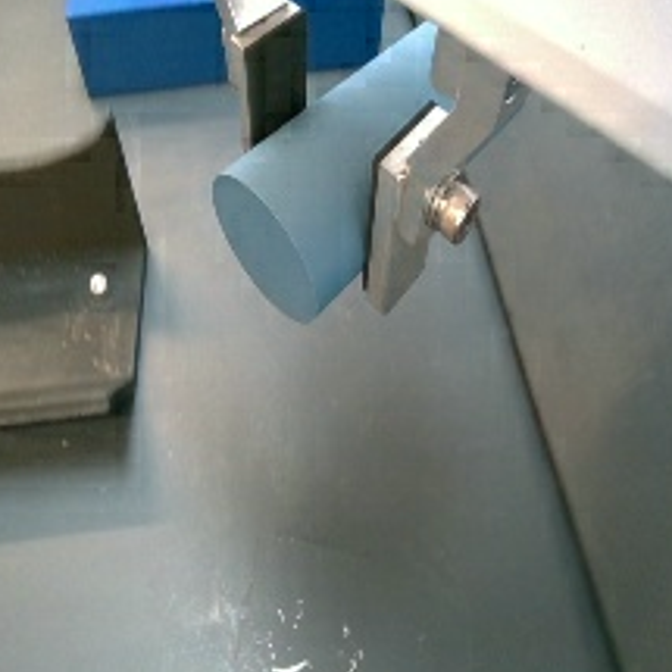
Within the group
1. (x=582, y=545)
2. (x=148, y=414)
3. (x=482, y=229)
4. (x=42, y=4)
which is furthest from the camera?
(x=42, y=4)

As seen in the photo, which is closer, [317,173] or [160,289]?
[317,173]

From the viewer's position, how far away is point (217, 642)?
7.93 inches

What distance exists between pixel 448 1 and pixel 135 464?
215mm

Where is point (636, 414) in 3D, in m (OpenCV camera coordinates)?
(0.129, 0.025, 0.217)

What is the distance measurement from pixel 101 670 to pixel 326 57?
0.333m

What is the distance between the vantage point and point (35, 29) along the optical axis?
393mm

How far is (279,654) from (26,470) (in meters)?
0.138

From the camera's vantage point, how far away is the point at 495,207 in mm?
301

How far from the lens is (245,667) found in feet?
0.651

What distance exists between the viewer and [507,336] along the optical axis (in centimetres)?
27.8

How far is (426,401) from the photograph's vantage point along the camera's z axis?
0.844 ft

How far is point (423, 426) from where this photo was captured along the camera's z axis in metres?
0.251

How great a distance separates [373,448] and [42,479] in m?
0.160

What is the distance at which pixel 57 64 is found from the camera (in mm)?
373

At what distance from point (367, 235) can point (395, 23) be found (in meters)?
0.347

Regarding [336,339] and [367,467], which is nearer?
[367,467]

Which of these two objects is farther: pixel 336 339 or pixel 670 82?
pixel 336 339

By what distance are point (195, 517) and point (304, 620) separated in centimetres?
6.0

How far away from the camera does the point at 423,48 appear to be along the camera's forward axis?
0.147m

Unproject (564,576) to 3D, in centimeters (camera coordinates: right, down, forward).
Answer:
(10.0, 7.9, 22.3)

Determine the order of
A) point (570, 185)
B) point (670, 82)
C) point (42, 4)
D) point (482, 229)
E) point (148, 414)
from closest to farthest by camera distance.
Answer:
point (670, 82) < point (148, 414) < point (570, 185) < point (482, 229) < point (42, 4)

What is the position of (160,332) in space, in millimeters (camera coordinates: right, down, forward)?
(-98, -1, 266)
